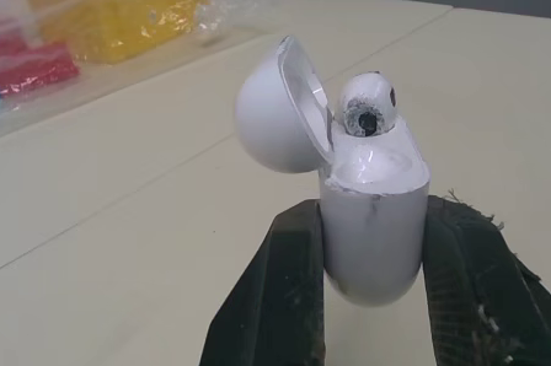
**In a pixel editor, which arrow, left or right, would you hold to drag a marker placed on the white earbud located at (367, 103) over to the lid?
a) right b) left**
b) left

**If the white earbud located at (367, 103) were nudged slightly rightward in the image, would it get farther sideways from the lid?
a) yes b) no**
a) yes

